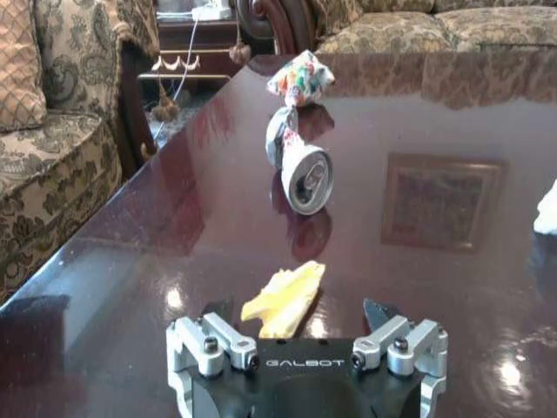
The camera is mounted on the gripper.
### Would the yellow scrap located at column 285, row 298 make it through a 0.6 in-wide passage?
No

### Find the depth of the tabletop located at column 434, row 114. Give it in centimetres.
Approximately 44 cm

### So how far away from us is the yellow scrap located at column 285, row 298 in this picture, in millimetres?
Approximately 221 mm

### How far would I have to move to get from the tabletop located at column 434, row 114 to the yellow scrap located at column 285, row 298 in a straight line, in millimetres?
Approximately 367 mm

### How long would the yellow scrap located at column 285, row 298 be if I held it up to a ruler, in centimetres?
Approximately 7 cm

